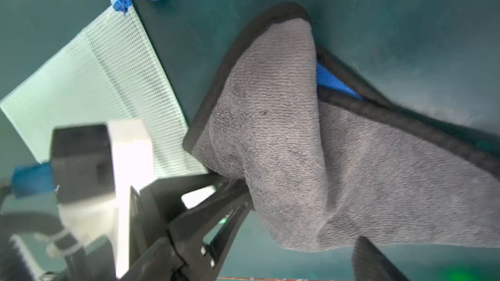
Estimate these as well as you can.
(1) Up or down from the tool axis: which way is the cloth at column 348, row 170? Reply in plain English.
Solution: Shift down.
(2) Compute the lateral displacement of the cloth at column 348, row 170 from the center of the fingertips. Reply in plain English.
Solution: 2.8 inches right or so.
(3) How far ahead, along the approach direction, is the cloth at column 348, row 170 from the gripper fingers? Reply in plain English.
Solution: 3.4 inches more.
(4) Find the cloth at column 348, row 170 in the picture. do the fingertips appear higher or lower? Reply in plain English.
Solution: In the picture, the fingertips appear lower than the cloth at column 348, row 170.
